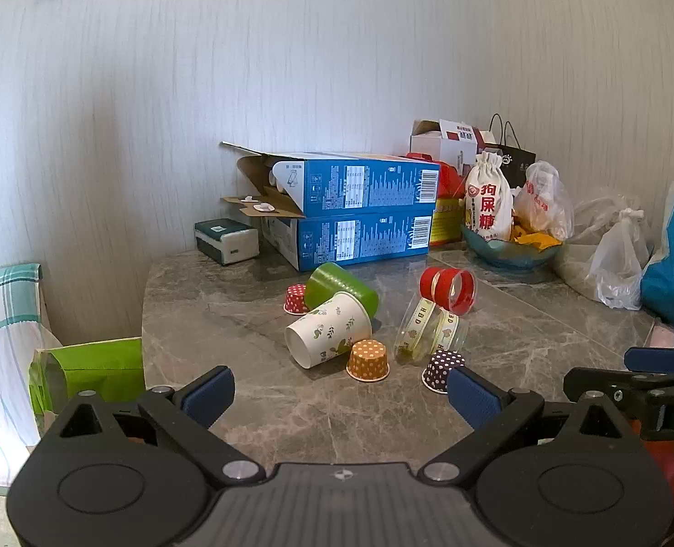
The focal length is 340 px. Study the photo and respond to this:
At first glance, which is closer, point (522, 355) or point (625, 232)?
point (522, 355)

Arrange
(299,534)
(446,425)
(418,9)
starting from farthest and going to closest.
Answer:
(418,9)
(446,425)
(299,534)

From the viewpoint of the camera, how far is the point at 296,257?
2.044 feet

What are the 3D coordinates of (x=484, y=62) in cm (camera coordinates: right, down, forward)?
(51.3, -75.3, 95.0)

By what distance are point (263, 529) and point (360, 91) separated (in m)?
0.941

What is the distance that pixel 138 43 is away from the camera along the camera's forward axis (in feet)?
1.680

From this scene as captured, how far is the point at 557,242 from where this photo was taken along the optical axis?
602 mm

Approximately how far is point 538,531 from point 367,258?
25.78 inches

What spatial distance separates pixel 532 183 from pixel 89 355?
864 millimetres

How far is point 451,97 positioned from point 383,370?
95.8cm

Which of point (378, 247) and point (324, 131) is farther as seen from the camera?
point (324, 131)

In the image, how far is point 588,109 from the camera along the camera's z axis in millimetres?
733

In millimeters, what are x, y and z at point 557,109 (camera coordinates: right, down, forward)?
(701, -536, 828)

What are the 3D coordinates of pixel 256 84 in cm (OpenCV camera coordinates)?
(-18.7, -44.3, 68.8)

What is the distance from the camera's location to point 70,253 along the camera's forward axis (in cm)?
59.6

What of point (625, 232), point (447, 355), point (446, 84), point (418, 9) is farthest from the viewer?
point (446, 84)

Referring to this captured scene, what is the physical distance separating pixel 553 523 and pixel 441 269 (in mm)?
482

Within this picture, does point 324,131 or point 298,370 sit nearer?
point 298,370

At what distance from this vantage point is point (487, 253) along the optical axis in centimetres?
66.0

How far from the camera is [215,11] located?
0.563 metres

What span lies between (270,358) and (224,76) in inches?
24.75

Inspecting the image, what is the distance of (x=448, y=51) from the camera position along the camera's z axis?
88.0 centimetres

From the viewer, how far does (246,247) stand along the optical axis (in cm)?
67.3
